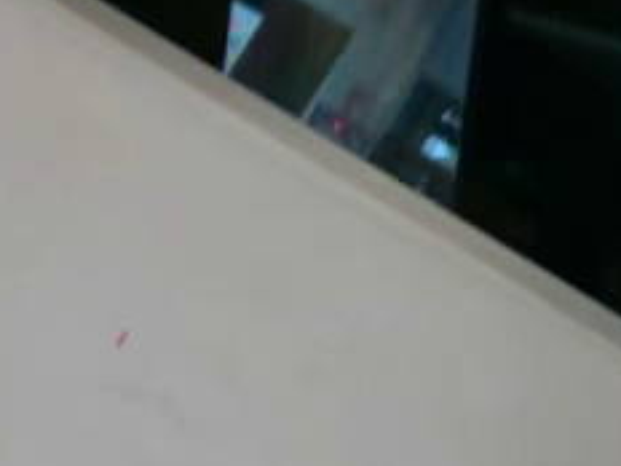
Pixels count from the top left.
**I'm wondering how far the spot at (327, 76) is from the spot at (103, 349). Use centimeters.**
Roughly 28.6 cm

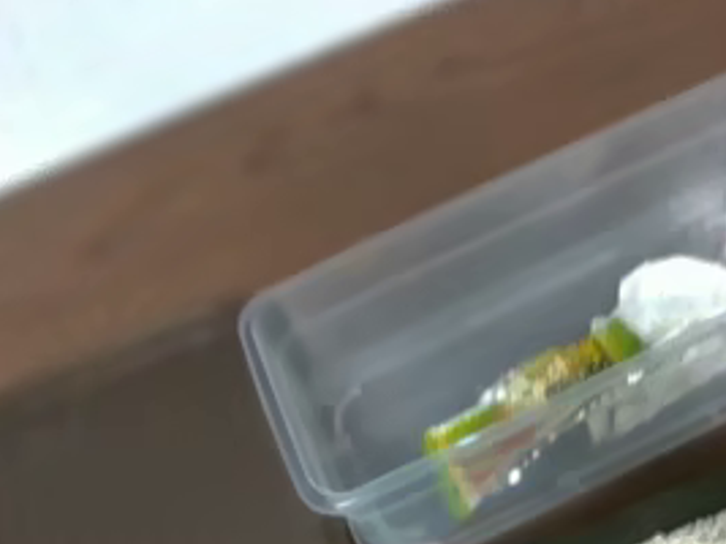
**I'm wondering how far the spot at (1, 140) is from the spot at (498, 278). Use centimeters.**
Roughly 41.7 cm

